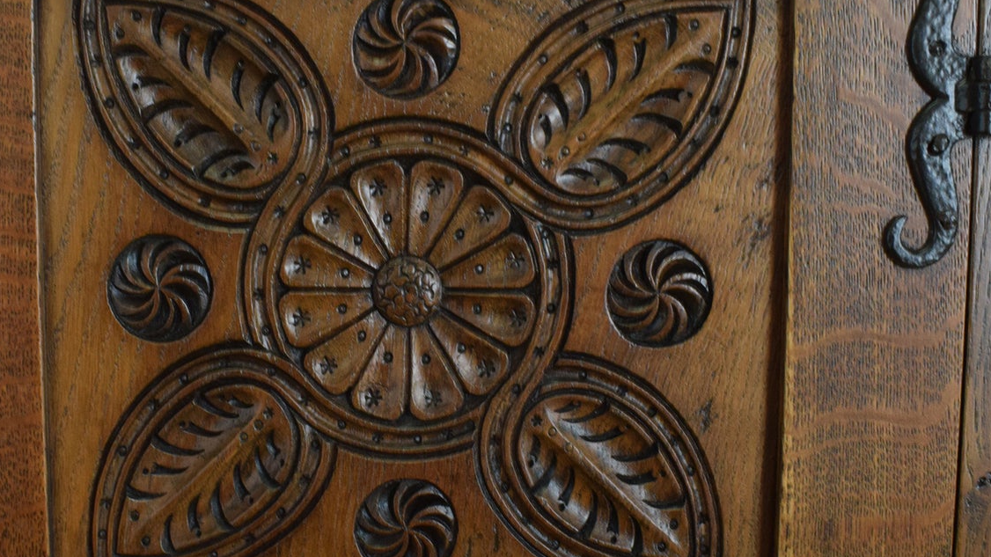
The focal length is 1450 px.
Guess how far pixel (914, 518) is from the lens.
56.7 centimetres
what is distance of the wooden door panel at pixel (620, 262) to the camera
57.0 centimetres
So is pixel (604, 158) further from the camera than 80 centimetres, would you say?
no
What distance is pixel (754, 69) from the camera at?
56.4 centimetres
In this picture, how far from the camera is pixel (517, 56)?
56.3 centimetres
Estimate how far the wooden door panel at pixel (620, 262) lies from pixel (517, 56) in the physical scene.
9.0 centimetres
